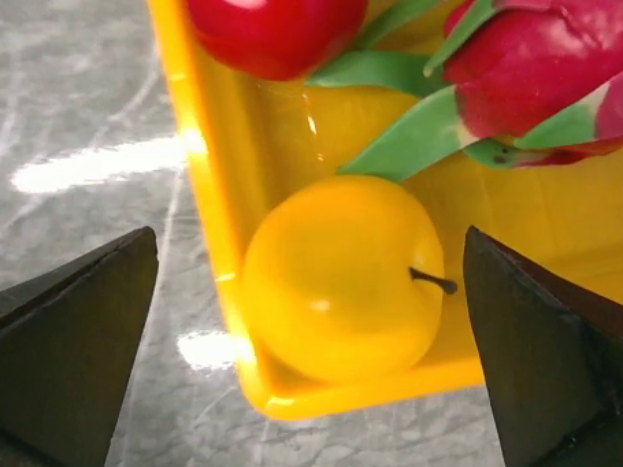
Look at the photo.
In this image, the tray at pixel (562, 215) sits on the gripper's right.
